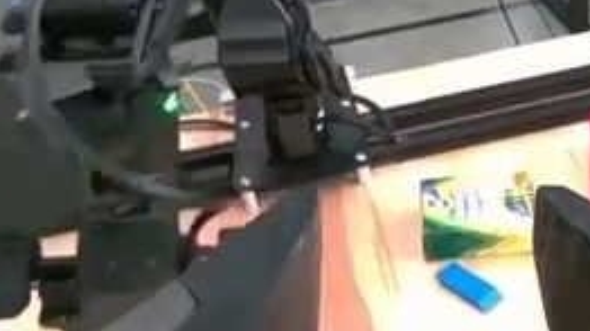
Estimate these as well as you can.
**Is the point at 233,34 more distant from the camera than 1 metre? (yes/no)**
no

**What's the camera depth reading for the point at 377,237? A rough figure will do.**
about 0.60 metres

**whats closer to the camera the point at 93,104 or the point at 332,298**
the point at 93,104

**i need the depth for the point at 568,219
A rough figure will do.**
about 0.09 metres

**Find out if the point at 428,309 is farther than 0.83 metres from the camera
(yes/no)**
no

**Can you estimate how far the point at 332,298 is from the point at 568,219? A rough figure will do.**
about 0.47 metres

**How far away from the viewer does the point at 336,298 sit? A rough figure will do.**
about 0.55 metres

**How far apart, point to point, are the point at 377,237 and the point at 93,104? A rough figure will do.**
about 0.32 metres

